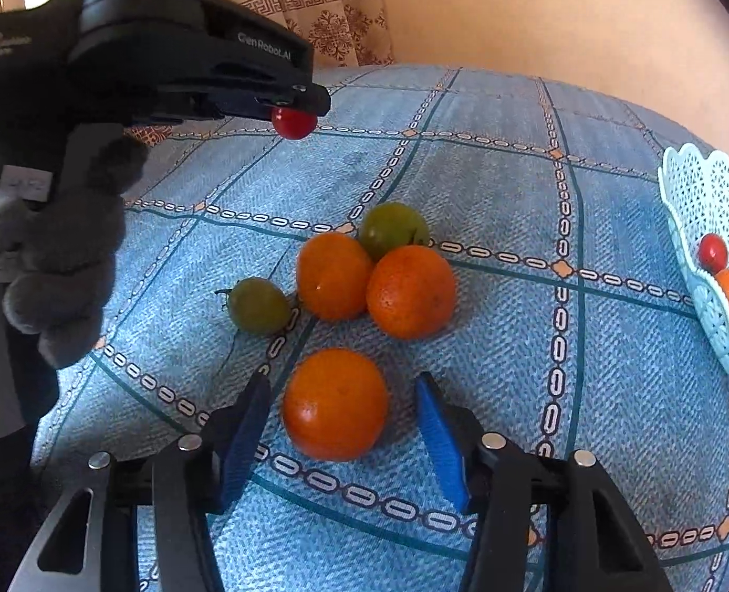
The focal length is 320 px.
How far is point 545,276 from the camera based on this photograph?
148mm

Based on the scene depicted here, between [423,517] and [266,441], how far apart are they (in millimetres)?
70

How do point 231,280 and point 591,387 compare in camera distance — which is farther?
point 231,280

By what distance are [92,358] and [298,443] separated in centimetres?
16.9

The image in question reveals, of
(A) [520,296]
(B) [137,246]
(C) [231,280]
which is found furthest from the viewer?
(B) [137,246]

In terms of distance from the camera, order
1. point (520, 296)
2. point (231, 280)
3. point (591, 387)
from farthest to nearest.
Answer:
1. point (231, 280)
2. point (520, 296)
3. point (591, 387)

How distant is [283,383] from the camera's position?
0.447ft

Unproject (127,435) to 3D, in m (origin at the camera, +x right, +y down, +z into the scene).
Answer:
(-0.124, 0.075, 0.125)

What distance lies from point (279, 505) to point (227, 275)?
0.134 m

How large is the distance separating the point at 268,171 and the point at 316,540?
9.98 inches

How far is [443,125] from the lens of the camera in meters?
0.253

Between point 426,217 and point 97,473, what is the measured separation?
194 mm

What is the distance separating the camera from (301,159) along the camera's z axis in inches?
9.82

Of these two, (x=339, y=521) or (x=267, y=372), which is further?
(x=267, y=372)

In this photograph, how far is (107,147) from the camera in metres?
0.069

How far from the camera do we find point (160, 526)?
43 millimetres

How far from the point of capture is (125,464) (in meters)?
0.062

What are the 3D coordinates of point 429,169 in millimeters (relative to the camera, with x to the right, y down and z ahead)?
(48, -90, 216)

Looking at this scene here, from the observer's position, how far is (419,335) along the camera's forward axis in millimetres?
127

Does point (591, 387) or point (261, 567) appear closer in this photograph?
point (261, 567)

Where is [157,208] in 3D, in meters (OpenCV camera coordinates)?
(-0.190, -0.083, 0.246)

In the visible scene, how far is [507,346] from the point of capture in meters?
0.131

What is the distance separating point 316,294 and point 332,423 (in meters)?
0.059
